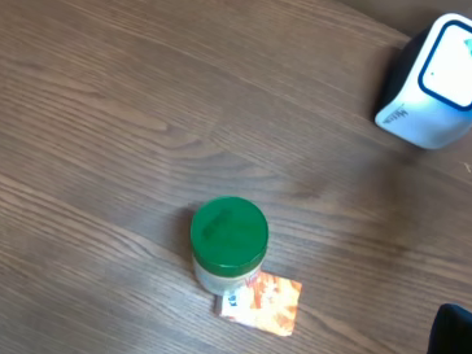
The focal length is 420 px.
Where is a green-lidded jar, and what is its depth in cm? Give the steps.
Position in the image: (230, 224)
Edge pixels: (229, 197), (229, 289)
Size in the image = 289 - 197 = 92 px
True size ~ 8.2 cm
Depth = focal length * true size / size in the image = 420 * 8.2 / 92 = 37.4 cm
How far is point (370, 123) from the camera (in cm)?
50.4
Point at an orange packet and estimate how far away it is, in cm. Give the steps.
Position in the image: (258, 306)
Edge pixels: (229, 291), (295, 310)
Size in the image = sqrt((295 - 229)**2 + (310 - 291)**2) = 69 px
True size ~ 6.8 cm
Depth = focal length * true size / size in the image = 420 * 6.8 / 69 = 41.4 cm
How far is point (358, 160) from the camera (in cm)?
49.0
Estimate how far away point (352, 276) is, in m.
0.456
